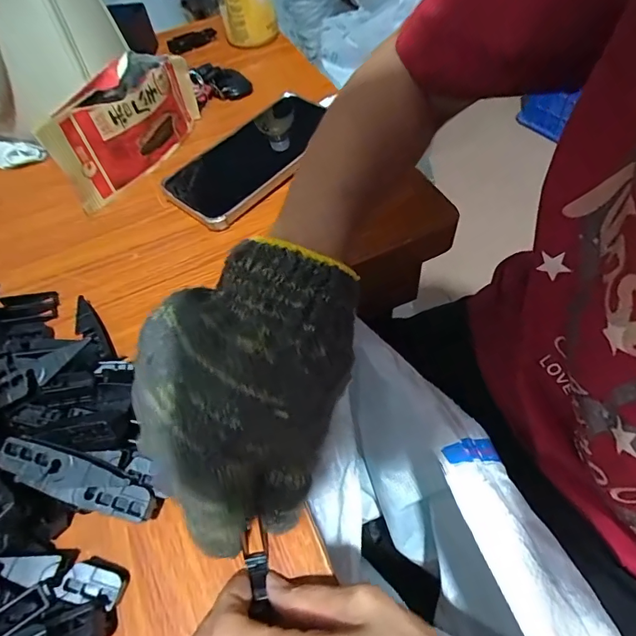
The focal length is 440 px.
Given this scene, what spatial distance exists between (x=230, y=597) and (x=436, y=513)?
216mm

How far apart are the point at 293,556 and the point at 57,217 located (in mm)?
350

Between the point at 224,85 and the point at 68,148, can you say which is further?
the point at 224,85

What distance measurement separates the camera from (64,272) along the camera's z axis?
1.170 ft

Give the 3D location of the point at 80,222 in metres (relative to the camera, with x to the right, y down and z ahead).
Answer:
(-0.207, -0.083, 0.386)

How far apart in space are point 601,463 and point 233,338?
0.226m

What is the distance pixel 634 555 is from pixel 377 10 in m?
1.061

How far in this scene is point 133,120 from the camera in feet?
1.256

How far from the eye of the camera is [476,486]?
25.2cm

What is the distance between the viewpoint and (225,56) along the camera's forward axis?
0.561 metres

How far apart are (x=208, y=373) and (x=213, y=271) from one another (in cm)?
19.1

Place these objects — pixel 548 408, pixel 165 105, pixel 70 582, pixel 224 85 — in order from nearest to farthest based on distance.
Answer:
pixel 70 582
pixel 548 408
pixel 165 105
pixel 224 85

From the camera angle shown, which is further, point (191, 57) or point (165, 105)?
point (191, 57)

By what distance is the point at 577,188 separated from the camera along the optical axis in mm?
252

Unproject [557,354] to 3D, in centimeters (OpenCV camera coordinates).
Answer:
(16.4, 2.5, 30.3)

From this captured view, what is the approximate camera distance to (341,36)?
3.189ft

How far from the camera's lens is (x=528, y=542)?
239 millimetres

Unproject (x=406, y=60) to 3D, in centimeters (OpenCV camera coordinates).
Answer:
(5.1, -15.0, 25.9)

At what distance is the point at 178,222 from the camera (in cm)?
37.9

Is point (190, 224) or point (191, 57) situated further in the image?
point (191, 57)

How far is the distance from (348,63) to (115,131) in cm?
75.2

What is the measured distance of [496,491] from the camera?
253 mm

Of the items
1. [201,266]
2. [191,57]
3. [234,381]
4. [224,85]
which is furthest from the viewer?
[191,57]
